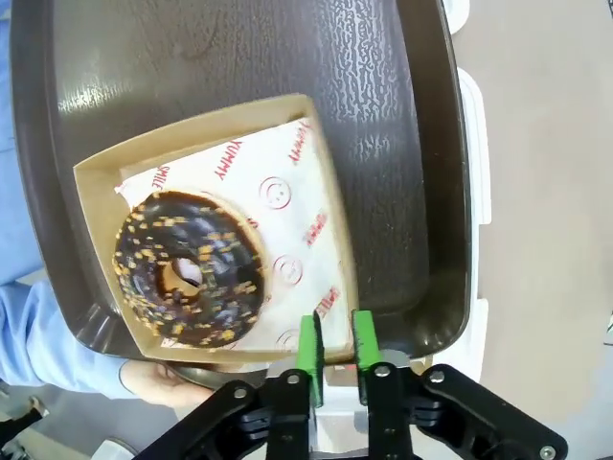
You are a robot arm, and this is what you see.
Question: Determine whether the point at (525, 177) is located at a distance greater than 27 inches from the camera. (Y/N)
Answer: N

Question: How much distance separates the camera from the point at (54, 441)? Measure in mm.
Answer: around 2519 millimeters

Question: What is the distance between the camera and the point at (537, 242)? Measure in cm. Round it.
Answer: around 38 centimeters

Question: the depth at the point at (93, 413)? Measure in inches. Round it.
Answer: around 82 inches

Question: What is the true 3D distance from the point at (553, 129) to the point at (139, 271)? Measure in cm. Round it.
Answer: around 44 centimeters

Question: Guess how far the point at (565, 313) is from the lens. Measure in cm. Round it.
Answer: around 40 centimeters

